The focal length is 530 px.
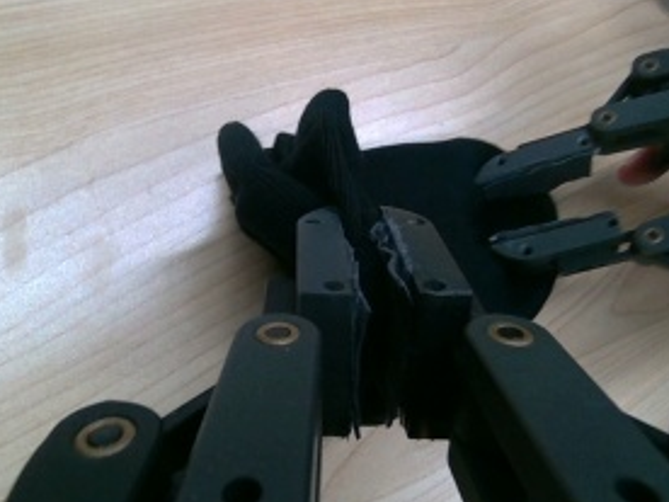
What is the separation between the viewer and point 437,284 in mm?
81

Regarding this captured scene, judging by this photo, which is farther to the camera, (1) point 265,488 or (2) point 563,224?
(2) point 563,224

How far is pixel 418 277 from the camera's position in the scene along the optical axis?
81mm

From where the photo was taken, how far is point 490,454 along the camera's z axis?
0.235 ft

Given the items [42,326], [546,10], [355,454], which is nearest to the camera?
[42,326]

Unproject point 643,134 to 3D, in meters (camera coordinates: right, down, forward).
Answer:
(0.106, -0.040, 0.185)

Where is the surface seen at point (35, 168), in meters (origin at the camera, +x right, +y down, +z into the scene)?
(-0.088, -0.024, 0.150)

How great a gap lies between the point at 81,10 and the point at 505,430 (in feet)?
0.582

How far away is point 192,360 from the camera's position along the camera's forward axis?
0.508 feet

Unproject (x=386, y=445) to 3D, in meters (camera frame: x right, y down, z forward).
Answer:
(0.017, 0.063, 0.172)

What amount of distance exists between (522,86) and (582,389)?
0.668 feet

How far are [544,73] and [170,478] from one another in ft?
0.795

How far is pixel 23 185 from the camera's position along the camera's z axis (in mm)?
147

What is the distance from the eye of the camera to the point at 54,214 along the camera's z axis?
0.489 ft

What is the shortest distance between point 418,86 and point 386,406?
0.155m

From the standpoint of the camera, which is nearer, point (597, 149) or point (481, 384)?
point (481, 384)

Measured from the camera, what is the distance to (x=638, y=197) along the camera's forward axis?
249 millimetres

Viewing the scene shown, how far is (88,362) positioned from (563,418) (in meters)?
0.127

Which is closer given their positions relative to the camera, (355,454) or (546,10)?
(355,454)

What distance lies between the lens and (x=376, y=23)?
214 millimetres

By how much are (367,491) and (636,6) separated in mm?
282

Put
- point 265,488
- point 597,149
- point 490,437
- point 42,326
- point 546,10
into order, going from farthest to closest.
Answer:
point 546,10 → point 597,149 → point 42,326 → point 490,437 → point 265,488

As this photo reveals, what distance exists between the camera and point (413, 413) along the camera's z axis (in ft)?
0.284
